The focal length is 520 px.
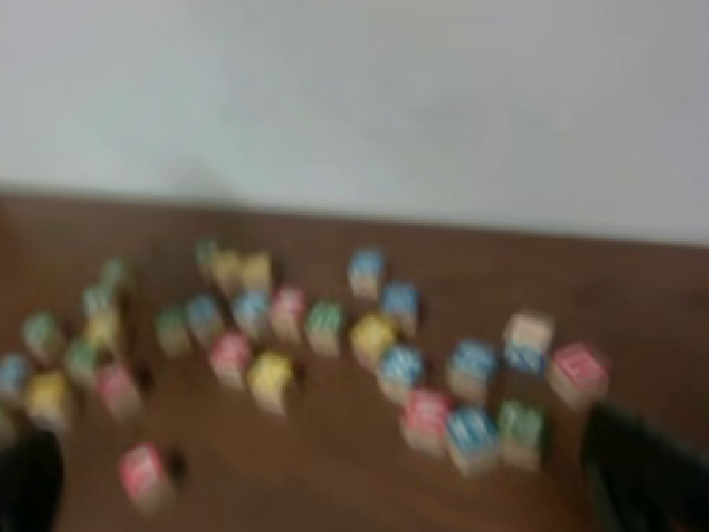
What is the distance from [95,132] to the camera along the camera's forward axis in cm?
73.5

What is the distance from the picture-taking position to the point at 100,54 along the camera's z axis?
63.3cm

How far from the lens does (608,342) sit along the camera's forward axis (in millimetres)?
470

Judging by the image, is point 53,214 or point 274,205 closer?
point 274,205

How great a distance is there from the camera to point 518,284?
0.54 m

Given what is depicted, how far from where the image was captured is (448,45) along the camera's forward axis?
1.606 feet

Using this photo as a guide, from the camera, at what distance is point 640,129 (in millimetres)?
486

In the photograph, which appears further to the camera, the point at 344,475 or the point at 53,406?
the point at 53,406

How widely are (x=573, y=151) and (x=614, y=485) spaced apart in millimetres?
486

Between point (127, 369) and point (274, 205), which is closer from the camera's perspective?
point (127, 369)

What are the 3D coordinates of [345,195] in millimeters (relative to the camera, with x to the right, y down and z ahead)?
(-13, -89, 656)

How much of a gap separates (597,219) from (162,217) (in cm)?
57.2

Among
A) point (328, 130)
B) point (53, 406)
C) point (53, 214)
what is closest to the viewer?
point (53, 406)

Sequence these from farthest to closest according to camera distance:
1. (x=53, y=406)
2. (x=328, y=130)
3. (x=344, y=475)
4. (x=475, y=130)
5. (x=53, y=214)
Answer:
(x=53, y=214)
(x=328, y=130)
(x=475, y=130)
(x=53, y=406)
(x=344, y=475)

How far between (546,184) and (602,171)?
52 mm

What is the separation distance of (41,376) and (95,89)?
39.3 cm

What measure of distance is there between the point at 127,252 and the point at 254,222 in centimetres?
18.4

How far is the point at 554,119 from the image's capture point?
0.51 metres

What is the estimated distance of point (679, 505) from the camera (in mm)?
75

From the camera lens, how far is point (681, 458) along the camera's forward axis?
0.07 metres

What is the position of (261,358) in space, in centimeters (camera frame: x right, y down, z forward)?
(-9.4, 9.4, 51.3)

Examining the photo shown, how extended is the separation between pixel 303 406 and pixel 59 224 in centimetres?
57.1

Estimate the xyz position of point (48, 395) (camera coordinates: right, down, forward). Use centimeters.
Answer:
(-30.1, 12.7, 47.7)
